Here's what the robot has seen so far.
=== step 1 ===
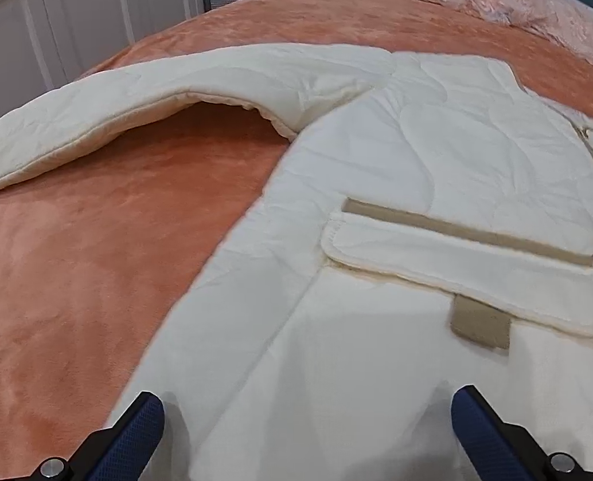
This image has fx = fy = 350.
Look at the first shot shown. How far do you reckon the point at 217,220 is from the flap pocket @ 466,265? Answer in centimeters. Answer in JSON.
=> {"value_cm": 12.4}
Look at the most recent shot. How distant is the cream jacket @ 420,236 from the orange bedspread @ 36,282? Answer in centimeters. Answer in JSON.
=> {"value_cm": 20.1}
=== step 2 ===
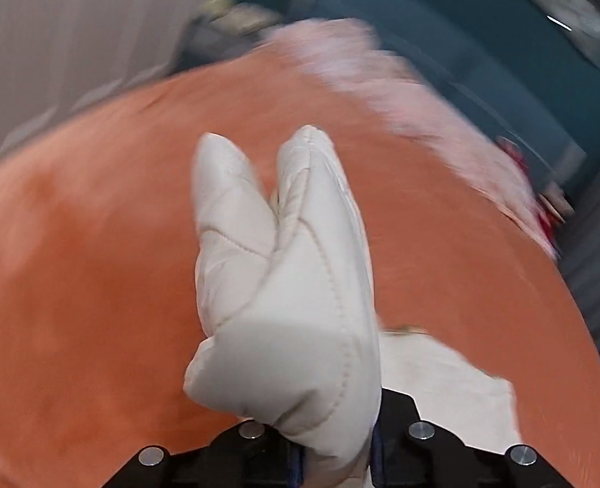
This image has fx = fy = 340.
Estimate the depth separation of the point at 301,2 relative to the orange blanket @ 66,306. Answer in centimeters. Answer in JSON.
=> {"value_cm": 117.9}
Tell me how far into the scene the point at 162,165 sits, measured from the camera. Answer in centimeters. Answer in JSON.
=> {"value_cm": 46.3}
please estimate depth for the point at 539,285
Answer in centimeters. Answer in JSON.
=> {"value_cm": 104.6}
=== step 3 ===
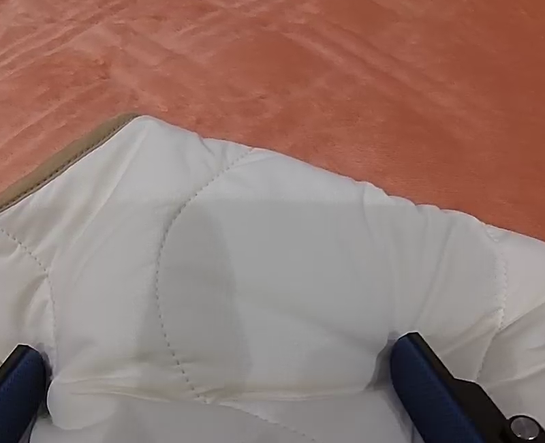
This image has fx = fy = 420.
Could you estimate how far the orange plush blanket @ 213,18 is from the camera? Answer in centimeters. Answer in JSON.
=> {"value_cm": 24.0}
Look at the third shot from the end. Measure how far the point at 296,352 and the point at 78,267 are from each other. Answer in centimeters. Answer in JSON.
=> {"value_cm": 12.5}
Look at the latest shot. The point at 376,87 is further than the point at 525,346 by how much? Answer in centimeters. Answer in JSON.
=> {"value_cm": 9.7}
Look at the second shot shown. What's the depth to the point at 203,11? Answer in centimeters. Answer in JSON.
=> {"value_cm": 147.5}
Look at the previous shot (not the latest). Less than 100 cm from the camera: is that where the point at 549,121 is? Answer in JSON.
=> {"value": false}
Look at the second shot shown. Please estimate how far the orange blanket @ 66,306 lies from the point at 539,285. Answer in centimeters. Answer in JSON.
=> {"value_cm": 139.7}
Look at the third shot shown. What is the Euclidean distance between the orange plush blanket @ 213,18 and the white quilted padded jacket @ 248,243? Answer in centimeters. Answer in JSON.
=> {"value_cm": 19.1}
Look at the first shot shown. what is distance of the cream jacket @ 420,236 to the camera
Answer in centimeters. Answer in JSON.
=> {"value_cm": 15.7}
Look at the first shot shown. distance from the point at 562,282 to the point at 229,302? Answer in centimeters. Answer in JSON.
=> {"value_cm": 15.8}
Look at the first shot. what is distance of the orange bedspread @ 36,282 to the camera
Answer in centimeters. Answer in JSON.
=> {"value_cm": 15.4}
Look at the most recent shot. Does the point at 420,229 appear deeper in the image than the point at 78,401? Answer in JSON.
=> {"value": true}
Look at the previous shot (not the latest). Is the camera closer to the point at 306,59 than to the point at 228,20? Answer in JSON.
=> {"value": true}
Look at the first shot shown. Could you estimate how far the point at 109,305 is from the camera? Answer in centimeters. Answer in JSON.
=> {"value_cm": 14.6}
